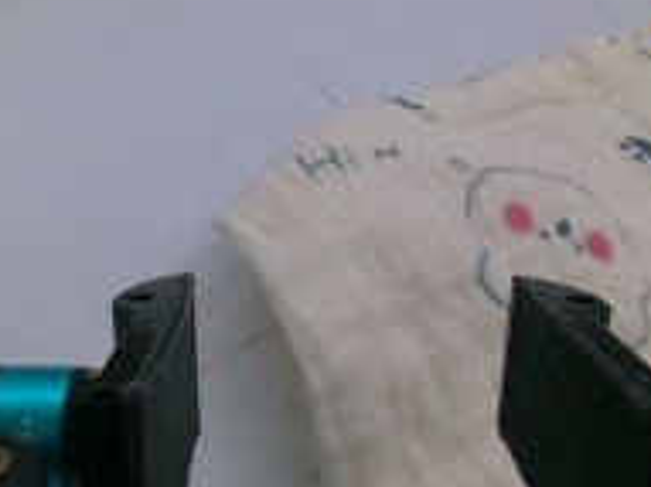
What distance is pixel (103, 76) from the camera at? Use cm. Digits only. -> 22.5
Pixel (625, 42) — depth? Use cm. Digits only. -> 28.2
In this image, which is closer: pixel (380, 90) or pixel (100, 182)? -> pixel (100, 182)
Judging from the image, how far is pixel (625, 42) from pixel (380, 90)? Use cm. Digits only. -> 10.3
